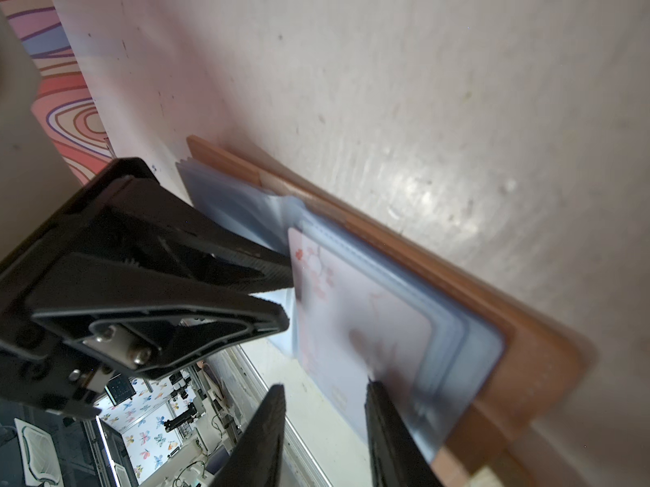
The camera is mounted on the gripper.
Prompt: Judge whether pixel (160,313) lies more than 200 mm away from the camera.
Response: No

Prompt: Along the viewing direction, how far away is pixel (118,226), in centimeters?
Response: About 12 cm

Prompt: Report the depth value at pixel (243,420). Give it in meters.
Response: About 0.56 m

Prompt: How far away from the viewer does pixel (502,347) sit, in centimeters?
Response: About 6 cm

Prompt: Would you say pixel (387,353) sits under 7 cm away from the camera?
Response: No

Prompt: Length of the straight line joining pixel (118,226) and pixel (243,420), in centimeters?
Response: About 57 cm

